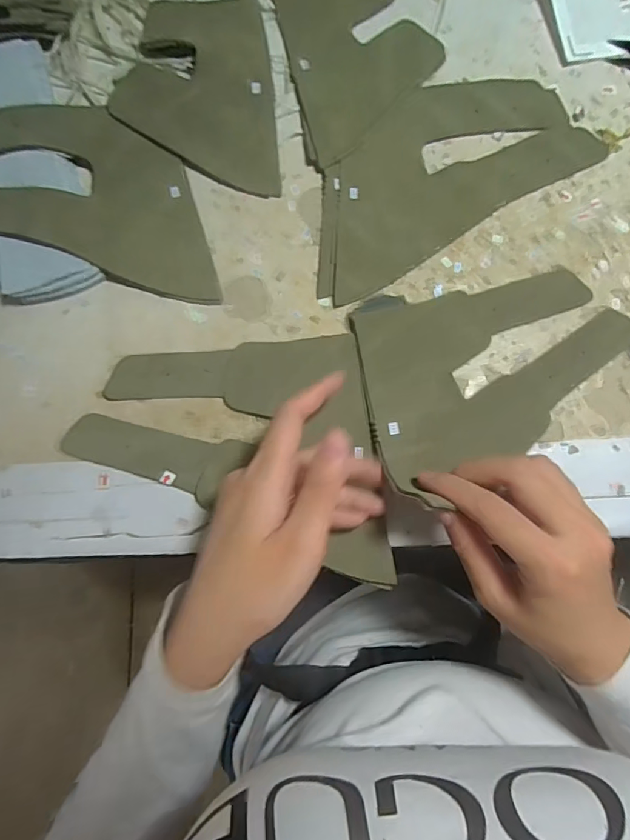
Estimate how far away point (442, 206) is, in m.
0.33
